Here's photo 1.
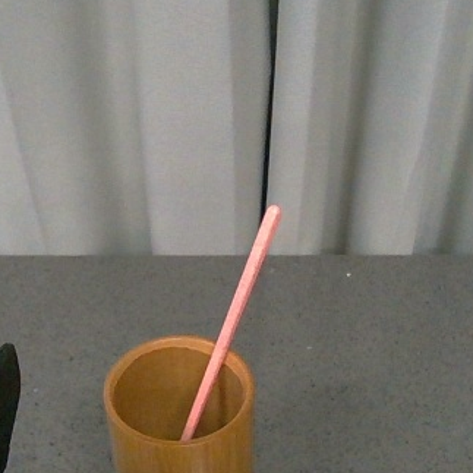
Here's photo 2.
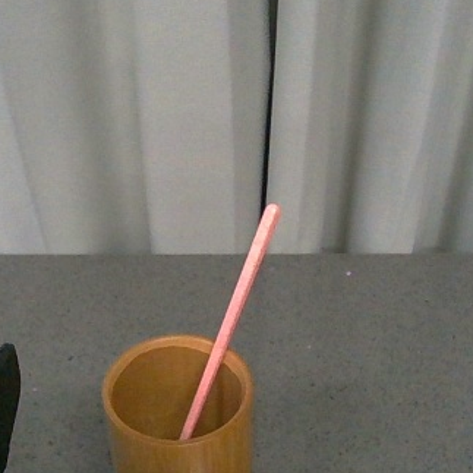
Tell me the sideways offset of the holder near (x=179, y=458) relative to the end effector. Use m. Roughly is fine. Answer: 0.02 m to the left
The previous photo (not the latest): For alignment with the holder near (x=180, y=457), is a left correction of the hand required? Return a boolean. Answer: true
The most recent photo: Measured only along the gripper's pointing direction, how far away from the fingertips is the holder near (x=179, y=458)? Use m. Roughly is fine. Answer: 0.11 m
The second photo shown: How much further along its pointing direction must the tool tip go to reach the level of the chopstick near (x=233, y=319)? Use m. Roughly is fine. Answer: 0.18 m
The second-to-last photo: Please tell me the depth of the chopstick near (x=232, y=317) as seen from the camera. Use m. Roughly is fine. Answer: 0.32 m
